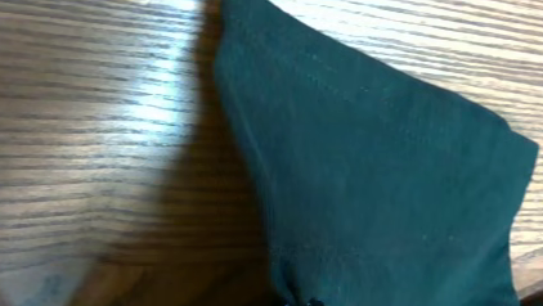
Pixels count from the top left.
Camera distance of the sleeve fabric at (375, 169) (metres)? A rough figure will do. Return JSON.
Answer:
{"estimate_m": 0.17}
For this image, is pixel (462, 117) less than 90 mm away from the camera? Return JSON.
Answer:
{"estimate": false}
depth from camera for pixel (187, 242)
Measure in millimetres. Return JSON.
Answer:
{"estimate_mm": 153}
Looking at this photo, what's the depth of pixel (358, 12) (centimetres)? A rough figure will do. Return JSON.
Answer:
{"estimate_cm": 16}
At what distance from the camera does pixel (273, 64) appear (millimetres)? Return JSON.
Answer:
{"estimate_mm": 151}
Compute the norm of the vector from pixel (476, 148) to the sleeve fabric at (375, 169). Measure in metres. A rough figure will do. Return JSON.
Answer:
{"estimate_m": 0.05}
